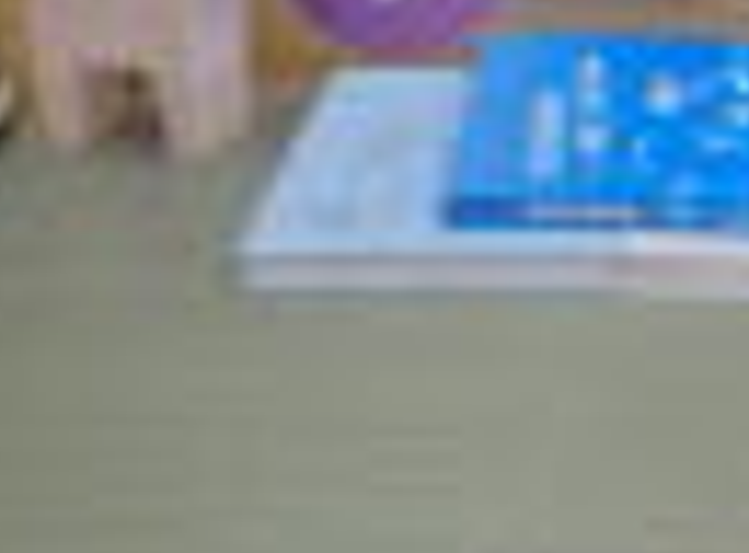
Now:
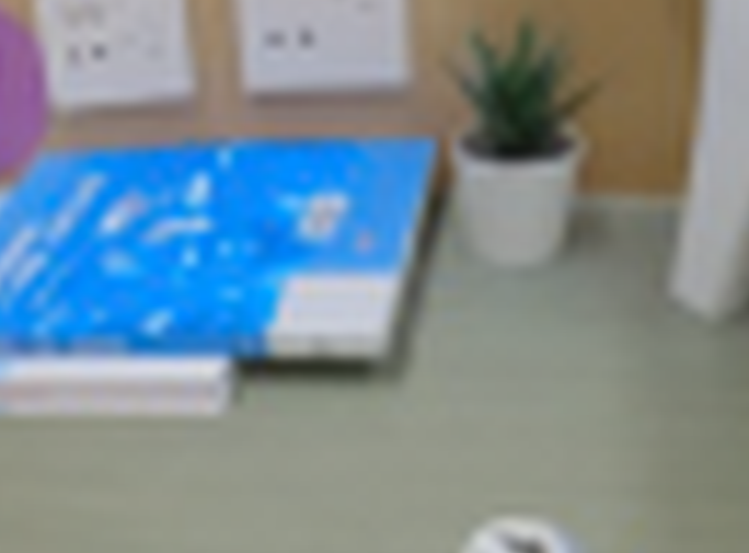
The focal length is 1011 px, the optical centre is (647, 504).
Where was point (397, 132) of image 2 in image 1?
out of view
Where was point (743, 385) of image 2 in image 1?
out of view
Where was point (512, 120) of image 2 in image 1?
out of view
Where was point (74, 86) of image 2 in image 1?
out of view
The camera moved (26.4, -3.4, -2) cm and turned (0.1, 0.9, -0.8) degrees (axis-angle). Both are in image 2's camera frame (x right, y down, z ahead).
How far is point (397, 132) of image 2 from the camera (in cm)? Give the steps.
Match in image 1: out of view, so can't triangulate
Depth ≈ 49.2 cm
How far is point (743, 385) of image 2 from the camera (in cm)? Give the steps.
Match in image 1: out of view, so can't triangulate
Depth ≈ 42.5 cm
